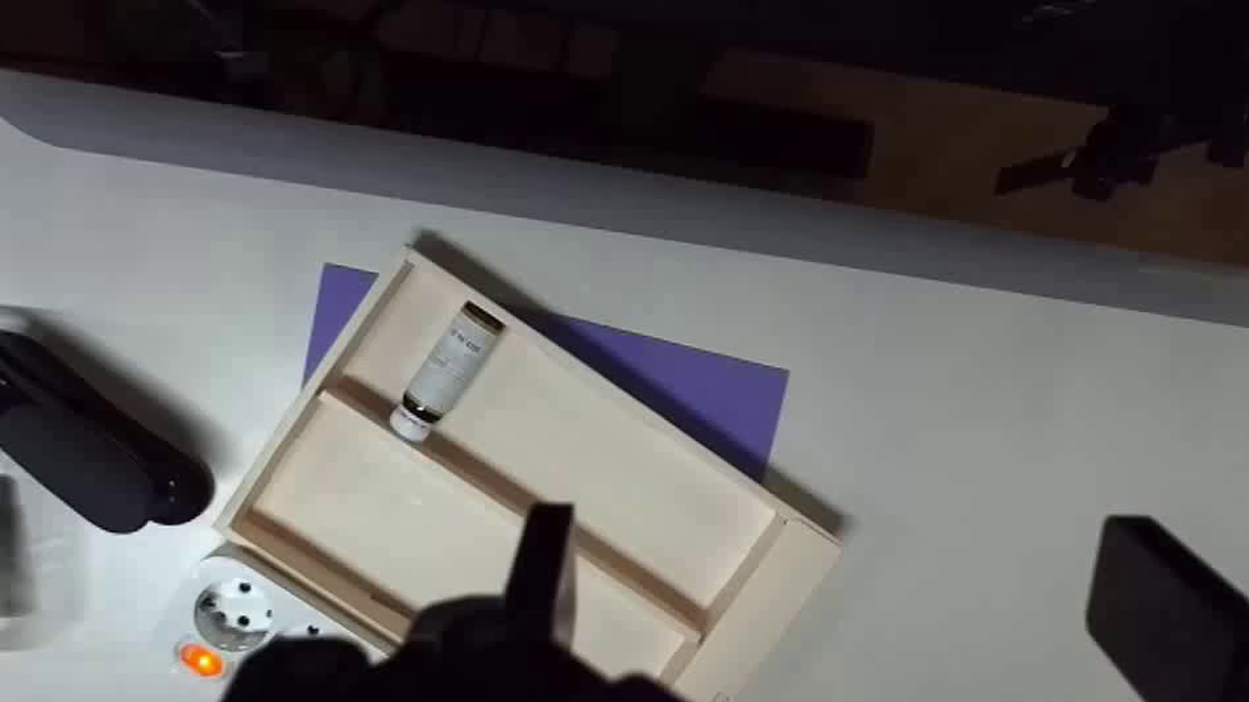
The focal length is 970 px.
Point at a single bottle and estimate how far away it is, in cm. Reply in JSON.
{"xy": [456, 360], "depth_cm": 49.6}
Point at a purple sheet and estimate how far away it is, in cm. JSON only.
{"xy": [667, 385], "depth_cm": 52.9}
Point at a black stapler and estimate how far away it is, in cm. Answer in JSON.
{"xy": [81, 436], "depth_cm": 46.4}
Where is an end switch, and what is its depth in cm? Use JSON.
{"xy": [202, 660], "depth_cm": 49.9}
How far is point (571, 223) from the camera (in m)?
0.51
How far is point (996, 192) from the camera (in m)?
1.33
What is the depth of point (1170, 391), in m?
0.55
